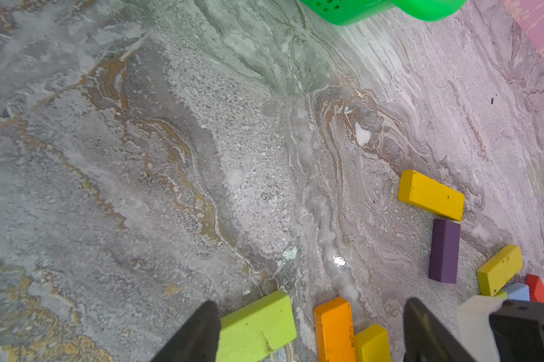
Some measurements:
<question>Tell me how far the end effector's fingertips are from the lime green block located at [254, 332]. Answer in centimeters. Number only.</question>
<answer>10.4</answer>
<question>Along the approach axis, how far is the purple block located at [445, 252] ahead of the jaws, in centimeters? Number only.</question>
<answer>15.0</answer>
<question>How far to the left or right of where the gripper is pointing is the purple block located at [445, 252], in centimeters? Number only. Count right as positive.</question>
<answer>+14.1</answer>
